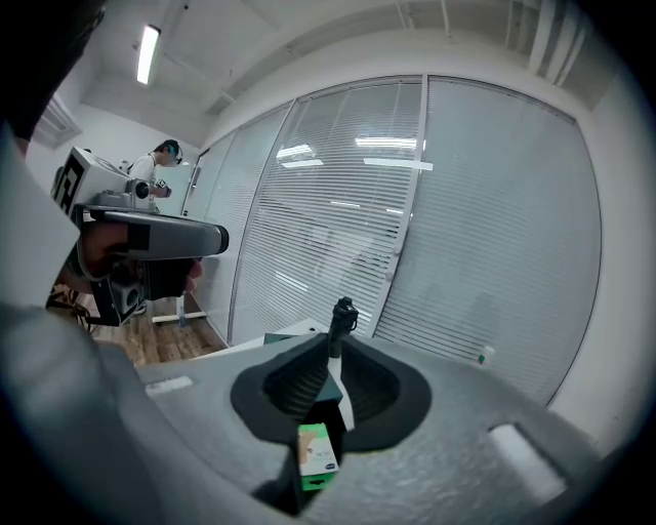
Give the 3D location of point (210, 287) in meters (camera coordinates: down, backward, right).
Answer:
(0.319, -1.464, -1.322)

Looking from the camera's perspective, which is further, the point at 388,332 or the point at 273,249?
the point at 273,249

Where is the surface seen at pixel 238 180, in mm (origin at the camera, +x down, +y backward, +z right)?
(-783, -1330, -915)

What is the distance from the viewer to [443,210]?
0.55 meters

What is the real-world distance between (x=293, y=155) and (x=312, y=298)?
39.72 inches

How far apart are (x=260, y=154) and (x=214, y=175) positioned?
1.12m

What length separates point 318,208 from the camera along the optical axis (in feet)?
2.79

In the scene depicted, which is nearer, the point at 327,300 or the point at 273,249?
the point at 327,300

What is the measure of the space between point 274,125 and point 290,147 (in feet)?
1.62

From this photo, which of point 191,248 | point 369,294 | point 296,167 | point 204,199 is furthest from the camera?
point 204,199

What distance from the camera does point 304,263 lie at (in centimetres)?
86.3

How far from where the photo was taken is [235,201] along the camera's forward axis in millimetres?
1306

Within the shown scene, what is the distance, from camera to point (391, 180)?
66.9 centimetres

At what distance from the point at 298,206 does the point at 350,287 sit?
576 millimetres

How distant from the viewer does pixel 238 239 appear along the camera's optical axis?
3.963 feet

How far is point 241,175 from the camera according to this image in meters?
1.31

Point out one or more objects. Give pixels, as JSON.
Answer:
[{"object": "package", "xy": [318, 455]}]

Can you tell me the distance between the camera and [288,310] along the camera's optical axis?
0.90 m
